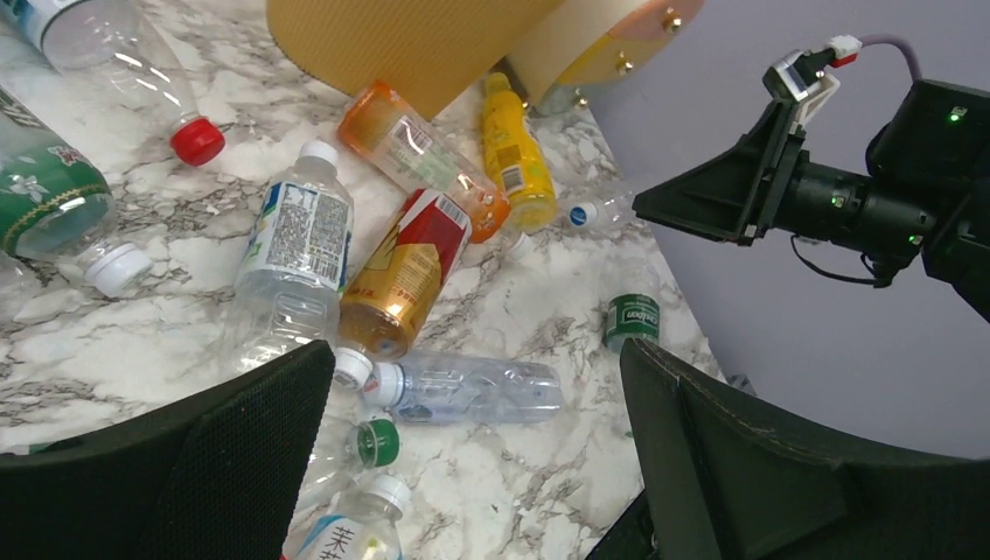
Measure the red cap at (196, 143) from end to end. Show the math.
True size ≈ 3.1 cm
Endpoints: (181, 159), (214, 126)
Size in the image = sqrt((214 - 181)^2 + (159 - 126)^2) = 47 px
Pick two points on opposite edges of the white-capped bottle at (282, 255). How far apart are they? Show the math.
True size ≈ 6.2 cm
Endpoints: (247, 248), (344, 269)
Size in the image = sqrt((344 - 247)^2 + (269 - 248)^2) = 99 px
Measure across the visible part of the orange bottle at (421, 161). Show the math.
True size ≈ 17.1 cm
Endpoints: (353, 103), (499, 227)
Size in the image = sqrt((499 - 353)^2 + (227 - 103)^2) = 192 px
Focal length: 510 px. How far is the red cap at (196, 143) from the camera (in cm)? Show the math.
Depth = focal length * true size / size in the image = 510 * 3.1 / 47 = 33.6 cm
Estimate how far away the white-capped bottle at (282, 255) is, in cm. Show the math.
Depth = focal length * true size / size in the image = 510 * 6.2 / 99 = 31.9 cm
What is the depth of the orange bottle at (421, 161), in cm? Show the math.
Depth = focal length * true size / size in the image = 510 * 17.1 / 192 = 45.4 cm
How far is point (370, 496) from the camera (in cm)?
33.3
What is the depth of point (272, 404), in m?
0.11
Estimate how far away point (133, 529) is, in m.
0.07
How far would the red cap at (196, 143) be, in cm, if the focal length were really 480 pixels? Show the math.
Depth = focal length * true size / size in the image = 480 * 3.1 / 47 = 31.7 cm
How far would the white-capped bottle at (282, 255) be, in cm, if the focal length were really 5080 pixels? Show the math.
Depth = focal length * true size / size in the image = 5080 * 6.2 / 99 = 318.1 cm
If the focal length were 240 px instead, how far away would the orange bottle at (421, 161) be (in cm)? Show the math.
Depth = focal length * true size / size in the image = 240 * 17.1 / 192 = 21.4 cm
